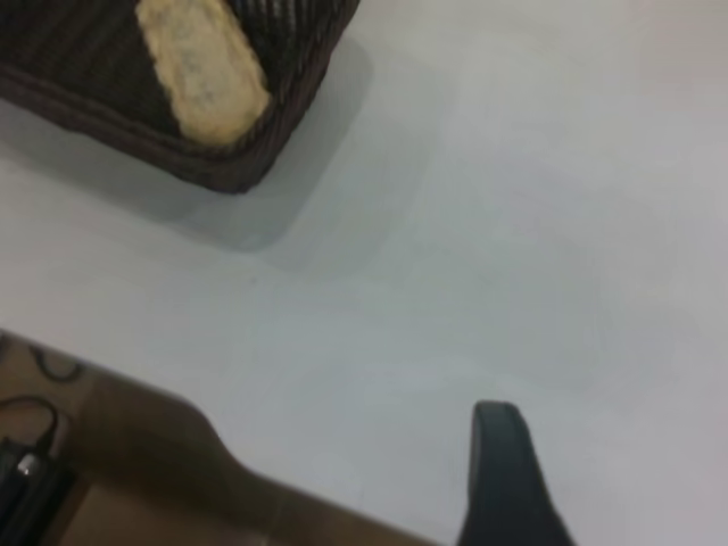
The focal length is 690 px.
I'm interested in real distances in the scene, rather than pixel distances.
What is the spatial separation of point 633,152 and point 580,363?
16.6cm

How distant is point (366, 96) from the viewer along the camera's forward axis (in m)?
0.512

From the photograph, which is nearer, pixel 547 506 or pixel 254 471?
pixel 547 506

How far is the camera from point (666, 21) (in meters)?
0.545

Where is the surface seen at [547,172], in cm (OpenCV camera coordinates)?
(13.4, -7.5, 48.9)

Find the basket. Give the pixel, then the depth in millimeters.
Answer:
(286, 114), 396 millimeters

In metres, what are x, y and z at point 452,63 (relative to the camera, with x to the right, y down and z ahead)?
(0.071, -0.163, 0.525)

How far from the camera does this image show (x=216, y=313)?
0.442 meters

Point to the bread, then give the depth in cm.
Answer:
(204,68), 44.4 cm

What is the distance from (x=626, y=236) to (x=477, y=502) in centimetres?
41.7

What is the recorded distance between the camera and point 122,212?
46.9cm

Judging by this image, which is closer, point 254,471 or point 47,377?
point 254,471

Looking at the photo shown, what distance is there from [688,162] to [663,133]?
1.09 inches

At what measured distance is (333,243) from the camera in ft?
1.521

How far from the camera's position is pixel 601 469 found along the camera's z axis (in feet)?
1.343

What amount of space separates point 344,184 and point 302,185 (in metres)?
0.029

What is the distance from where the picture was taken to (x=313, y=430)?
0.414 meters

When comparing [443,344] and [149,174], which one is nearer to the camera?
[443,344]

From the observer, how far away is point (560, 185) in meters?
0.485
